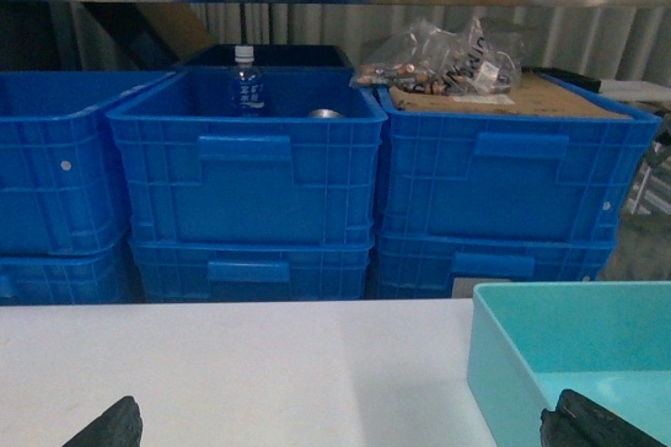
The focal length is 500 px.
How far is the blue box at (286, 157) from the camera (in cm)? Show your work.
Actual size ≈ 28.6 cm
Edges: (123, 157), (375, 157)
Size in pixels = 375 - 123 = 252 px
Depth = focal length · actual size / size in pixels = 500 · 28.6 / 252 = 56.7 cm
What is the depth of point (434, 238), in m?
0.65
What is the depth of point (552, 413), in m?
0.10
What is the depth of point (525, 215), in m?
0.63
